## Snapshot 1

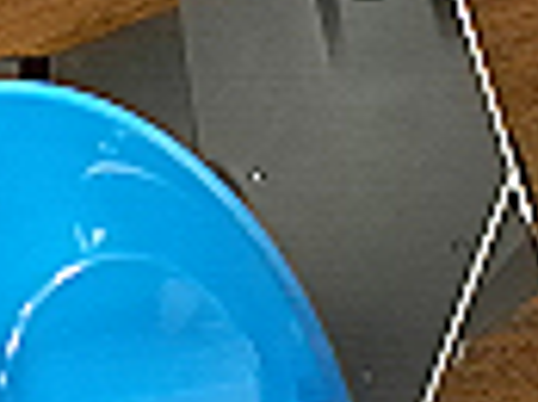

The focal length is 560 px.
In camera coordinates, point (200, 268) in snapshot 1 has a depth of 17.6 cm.
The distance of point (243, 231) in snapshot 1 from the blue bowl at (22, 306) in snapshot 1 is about 10.6 cm.
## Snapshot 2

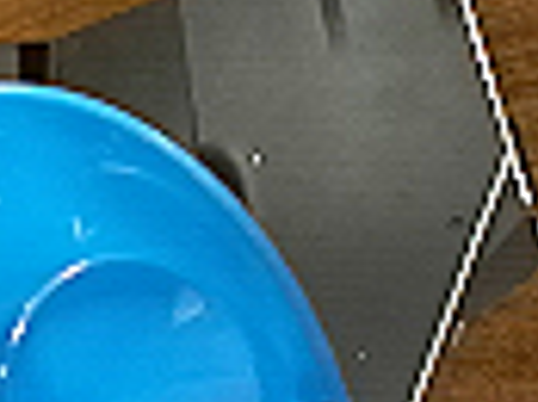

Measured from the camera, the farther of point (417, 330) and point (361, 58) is point (361, 58).
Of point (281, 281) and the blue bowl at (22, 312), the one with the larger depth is the blue bowl at (22, 312).
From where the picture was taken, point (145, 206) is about 15.2 cm away.
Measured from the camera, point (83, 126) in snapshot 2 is 12.8 cm away.
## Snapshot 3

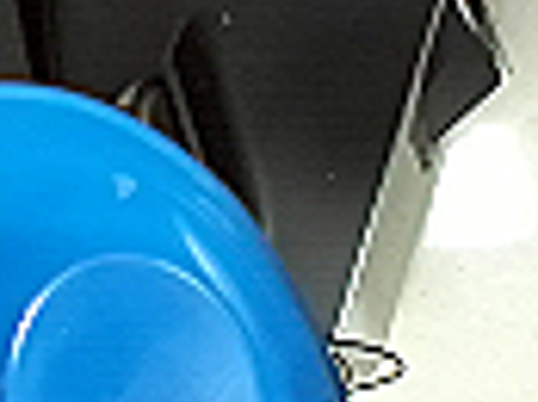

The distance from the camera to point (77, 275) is 17.2 cm.
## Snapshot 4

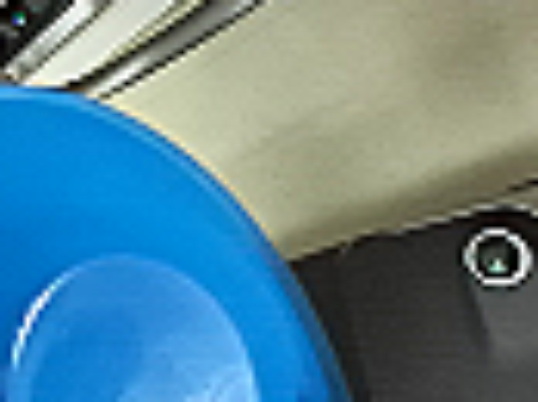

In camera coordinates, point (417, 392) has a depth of 58.5 cm.
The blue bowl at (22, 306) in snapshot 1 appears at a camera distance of 19.0 cm.
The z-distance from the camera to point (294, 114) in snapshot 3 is 45.5 cm.
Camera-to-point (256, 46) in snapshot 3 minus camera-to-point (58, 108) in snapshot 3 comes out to 34.2 cm.
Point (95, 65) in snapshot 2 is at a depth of 58.8 cm.
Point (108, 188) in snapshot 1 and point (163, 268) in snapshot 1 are 3.5 cm apart.
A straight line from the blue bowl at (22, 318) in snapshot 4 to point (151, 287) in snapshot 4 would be 5.4 cm long.
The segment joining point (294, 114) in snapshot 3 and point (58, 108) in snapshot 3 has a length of 33.9 cm.
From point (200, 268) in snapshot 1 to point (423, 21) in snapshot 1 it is 33.0 cm.
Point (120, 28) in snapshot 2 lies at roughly 59.0 cm from the camera.
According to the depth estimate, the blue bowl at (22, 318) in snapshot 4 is 19.2 cm from the camera.
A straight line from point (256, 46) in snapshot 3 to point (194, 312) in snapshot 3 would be 35.1 cm long.
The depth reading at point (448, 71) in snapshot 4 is 86.8 cm.
